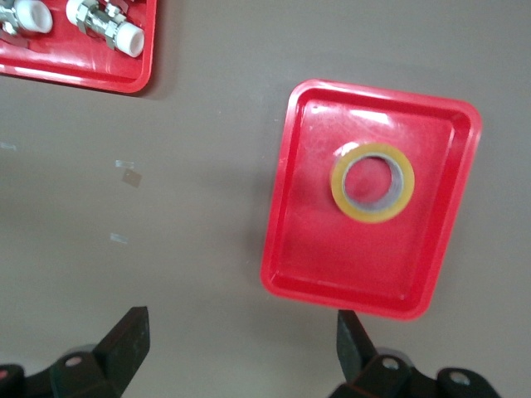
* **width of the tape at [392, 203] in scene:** 0.118 metres.
